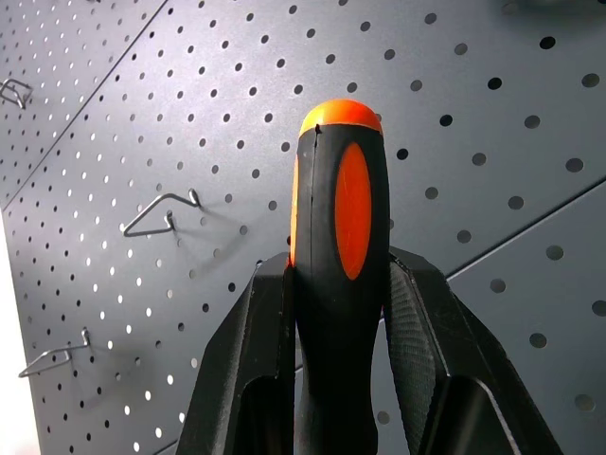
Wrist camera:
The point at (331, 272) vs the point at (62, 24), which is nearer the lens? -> point at (331, 272)
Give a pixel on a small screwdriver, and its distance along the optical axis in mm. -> (339, 247), 82mm
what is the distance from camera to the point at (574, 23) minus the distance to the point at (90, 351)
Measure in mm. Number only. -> -137
